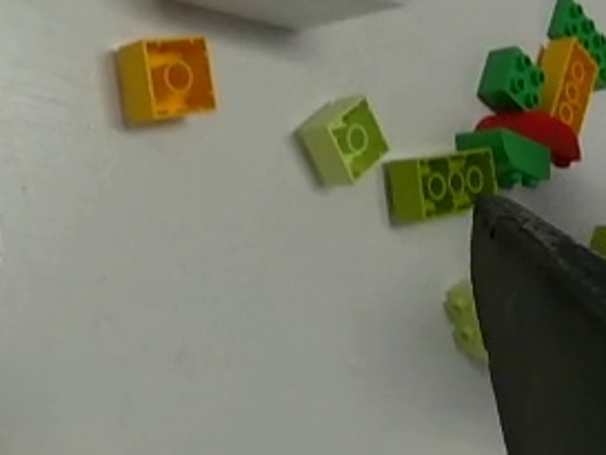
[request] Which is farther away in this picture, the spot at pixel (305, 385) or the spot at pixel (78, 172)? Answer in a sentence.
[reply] Of the spot at pixel (305, 385) and the spot at pixel (78, 172), the more distant from the viewpoint is the spot at pixel (305, 385).
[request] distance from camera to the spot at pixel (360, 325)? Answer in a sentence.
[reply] Measured from the camera, the spot at pixel (360, 325) is 0.440 m away.
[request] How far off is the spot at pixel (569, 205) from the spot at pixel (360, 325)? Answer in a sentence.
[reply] The Euclidean distance from the spot at pixel (360, 325) to the spot at pixel (569, 205) measures 0.203 m.
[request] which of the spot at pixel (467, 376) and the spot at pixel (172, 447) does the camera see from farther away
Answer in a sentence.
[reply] Of the spot at pixel (467, 376) and the spot at pixel (172, 447), the one farther from the camera is the spot at pixel (467, 376).
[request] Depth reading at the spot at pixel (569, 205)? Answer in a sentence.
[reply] From the viewpoint of this photo, the spot at pixel (569, 205) is 0.571 m away.
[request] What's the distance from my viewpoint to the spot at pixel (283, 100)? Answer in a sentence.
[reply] In this image, the depth of the spot at pixel (283, 100) is roughly 0.409 m.
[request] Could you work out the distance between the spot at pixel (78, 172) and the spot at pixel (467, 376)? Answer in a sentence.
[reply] A string stretched from the spot at pixel (78, 172) to the spot at pixel (467, 376) would measure 0.257 m.
